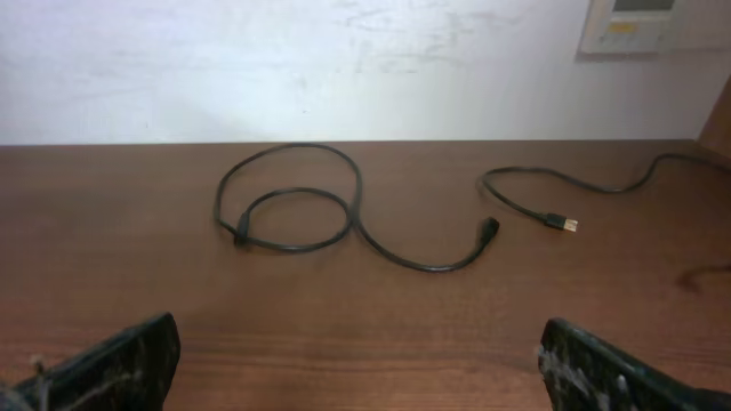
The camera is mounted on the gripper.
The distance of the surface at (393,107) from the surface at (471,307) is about 14.4 in.
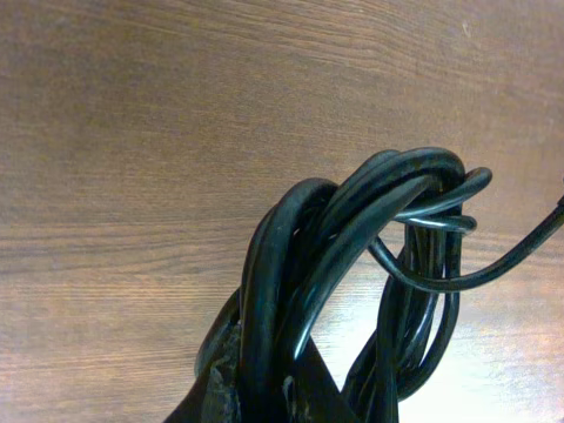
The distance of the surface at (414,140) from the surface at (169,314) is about 9.8 in.
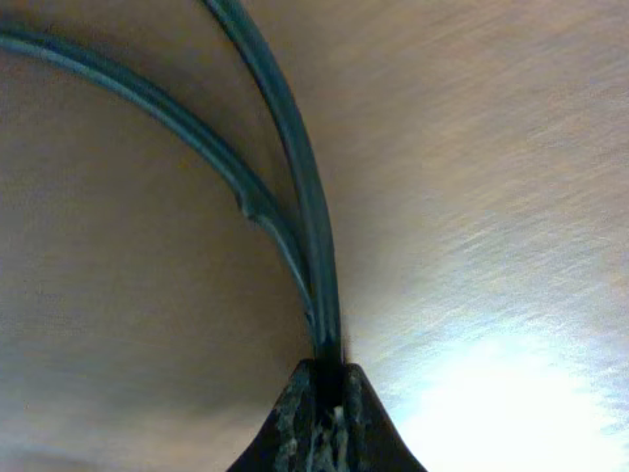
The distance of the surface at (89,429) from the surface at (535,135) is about 4.9 in.
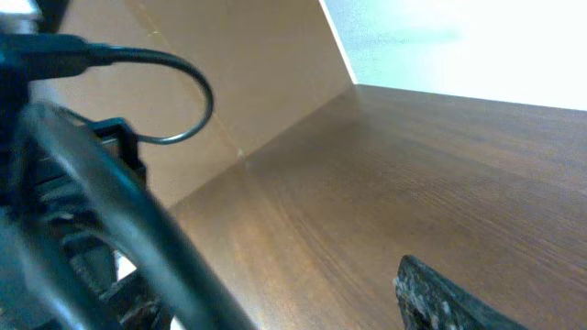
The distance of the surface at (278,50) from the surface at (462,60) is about 18.0 in.
